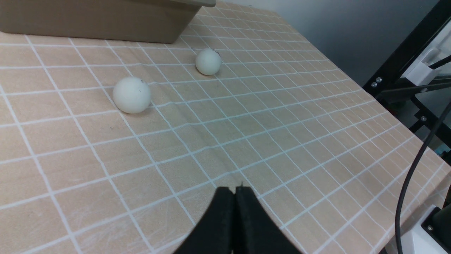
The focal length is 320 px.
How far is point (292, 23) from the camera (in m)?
1.001
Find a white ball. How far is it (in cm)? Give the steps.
Location: (132, 90)
Opposite edges: (112, 95), (150, 95)
Apparent size = 150 − 112 = 38 px
True size ≈ 3.8 cm
Depth = focal length × true size / apparent size = 320 × 3.8 / 38 = 32.0 cm
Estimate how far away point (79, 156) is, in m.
0.280
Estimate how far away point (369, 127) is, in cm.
63.9
